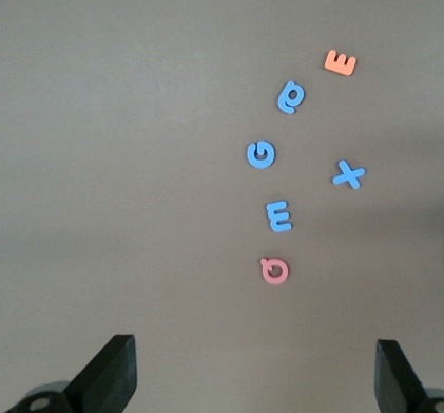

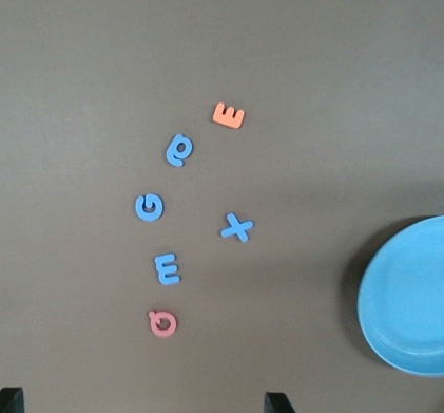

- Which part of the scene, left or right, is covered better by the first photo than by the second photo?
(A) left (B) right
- (A) left
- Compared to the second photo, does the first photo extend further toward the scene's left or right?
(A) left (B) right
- (A) left
